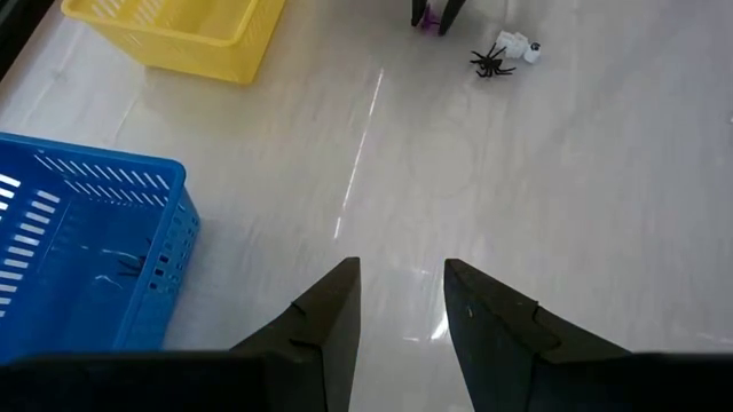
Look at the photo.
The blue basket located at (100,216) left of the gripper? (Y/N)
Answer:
Y
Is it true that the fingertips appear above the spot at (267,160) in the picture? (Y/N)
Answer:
N.
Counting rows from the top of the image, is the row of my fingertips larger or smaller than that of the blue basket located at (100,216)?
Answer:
The row number is larger for the fingertips.
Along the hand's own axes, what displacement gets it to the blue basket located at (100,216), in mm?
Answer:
In the end effector's own frame, reaching the blue basket located at (100,216) takes a move of 185 millimetres to the left, 30 millimetres down and 124 millimetres forward.
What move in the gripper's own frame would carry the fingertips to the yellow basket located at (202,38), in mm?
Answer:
Estimate: 110 millimetres to the left, 77 millimetres up and 143 millimetres forward.
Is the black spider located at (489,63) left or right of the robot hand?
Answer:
Right, I think.
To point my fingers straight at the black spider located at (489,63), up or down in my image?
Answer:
Up from the camera's view.
